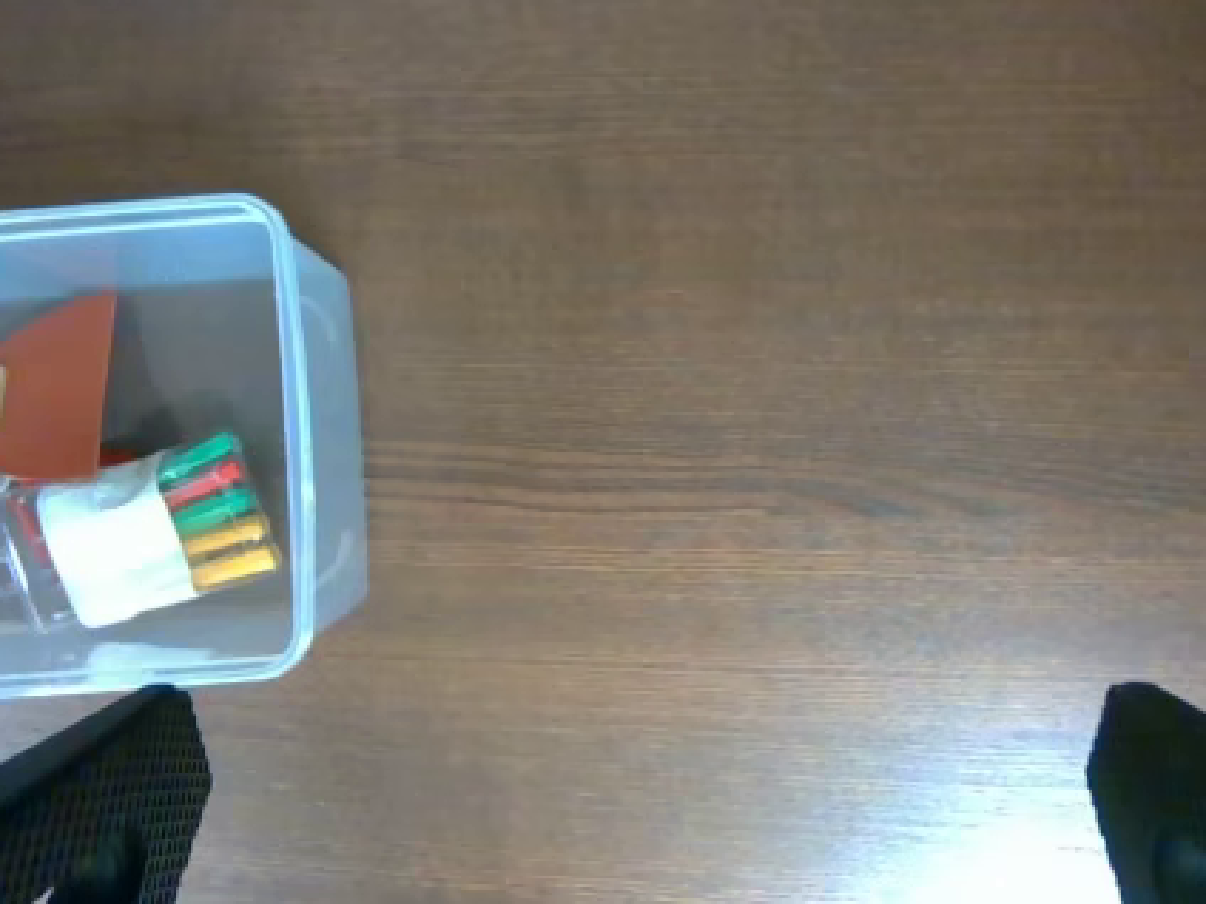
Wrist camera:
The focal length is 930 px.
Input: Measured horizontally, which side edge of the photo is a shorter distance from the orange scraper: left or right?
Output: Left
Input: If the robot shifts sideways to the camera's right, does it go away from or toward the orange scraper?
Output: Away from
